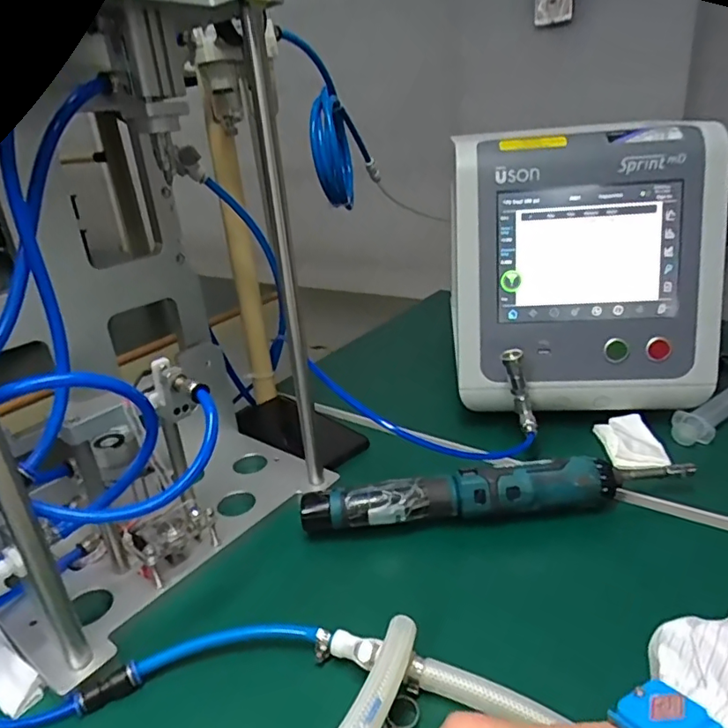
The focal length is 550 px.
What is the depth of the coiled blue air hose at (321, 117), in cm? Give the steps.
Opposite edges: (275, 32), (354, 190)
Physical size across the line of sight ≈ 22.1 cm
Size in pixels = √((354 - 275)² + (190 - 32)²) = 177 px
Depth = focal length · physical size / size in pixels = 550 · 22.1 / 177 = 68.7 cm
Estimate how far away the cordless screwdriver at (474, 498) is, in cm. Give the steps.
Opposite edges: (299, 513), (695, 471)
Physical size across the line of sight ≈ 34.0 cm
Size in pixels = √((695 - 299)² + (513 - 471)²) = 398 px
Depth = focal length · physical size / size in pixels = 550 · 34.0 / 398 = 47.0 cm
